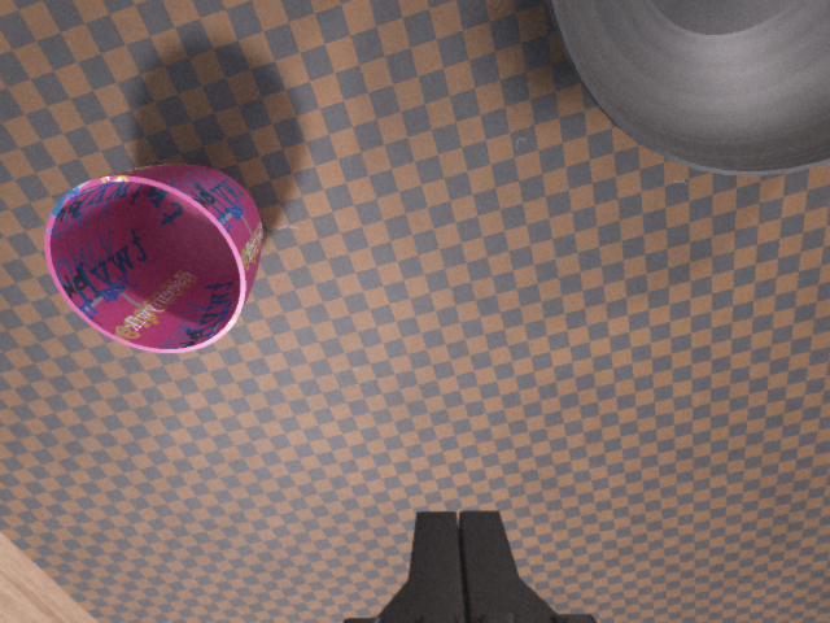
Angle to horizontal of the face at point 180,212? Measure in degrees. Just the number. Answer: 0
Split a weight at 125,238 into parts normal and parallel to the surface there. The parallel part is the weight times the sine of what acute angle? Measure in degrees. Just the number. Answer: 79
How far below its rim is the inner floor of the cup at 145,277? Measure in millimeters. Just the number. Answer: 49
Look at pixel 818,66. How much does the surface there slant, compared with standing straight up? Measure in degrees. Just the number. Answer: 56
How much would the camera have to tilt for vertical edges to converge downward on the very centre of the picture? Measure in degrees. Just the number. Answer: 28
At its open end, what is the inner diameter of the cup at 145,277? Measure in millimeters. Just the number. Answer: 60
